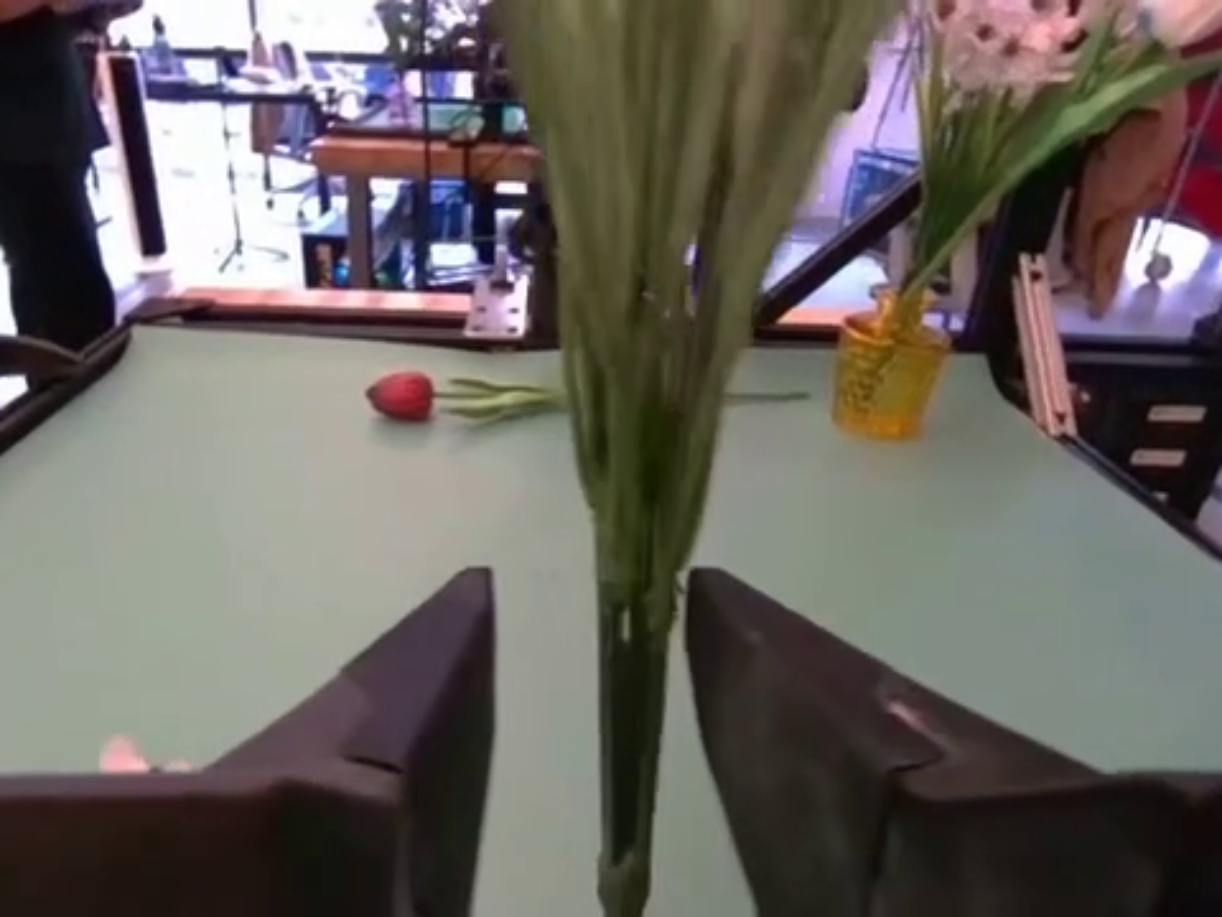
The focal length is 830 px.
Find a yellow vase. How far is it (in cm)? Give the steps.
Location: (889, 357)
Edges: (839, 351), (936, 383)
Apparent size = √((936 − 839)² + (383 − 351)²) = 102 px
Real size ≈ 6.8 cm
Depth = focal length × real size ÷ apparent size = 830 × 6.8 ÷ 102 = 55.3 cm
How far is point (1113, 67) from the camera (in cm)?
40.5
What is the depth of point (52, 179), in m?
1.852
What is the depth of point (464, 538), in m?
0.461
